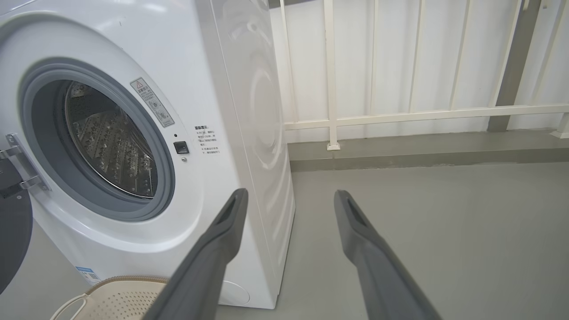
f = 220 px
Do you have the low kerb in sight? True or false?
true

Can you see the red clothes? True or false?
false

Does this frame include the white railing? True or false?
true

